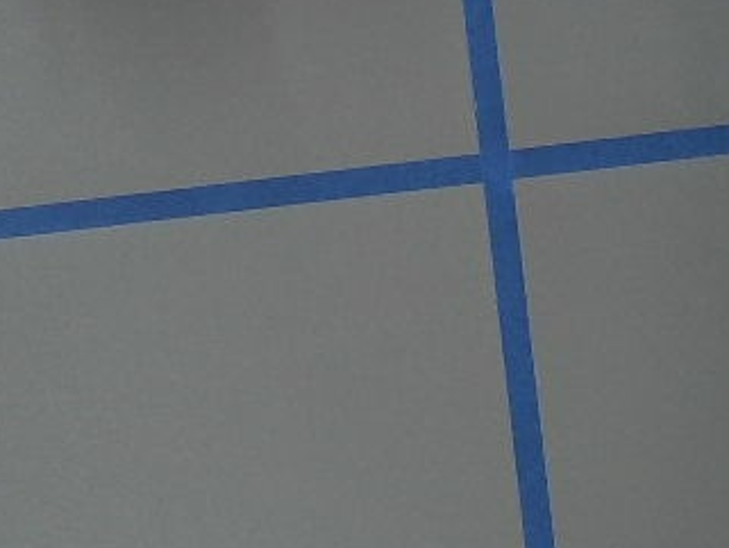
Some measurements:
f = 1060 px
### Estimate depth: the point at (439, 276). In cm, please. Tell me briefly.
Along the camera's viewing axis, the point at (439, 276) is 35.6 cm out.

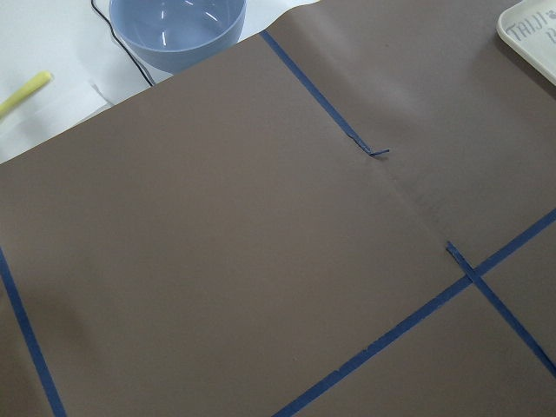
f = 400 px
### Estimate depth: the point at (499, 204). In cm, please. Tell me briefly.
Along the camera's viewing axis, the point at (499, 204) is 43.4 cm out.

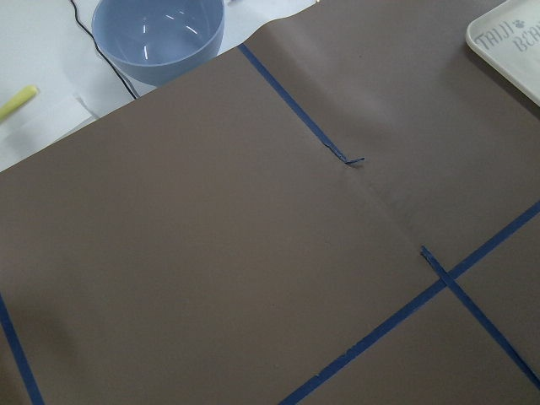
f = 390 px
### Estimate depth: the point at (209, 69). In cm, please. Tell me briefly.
Along the camera's viewing axis, the point at (209, 69) is 52.5 cm out.

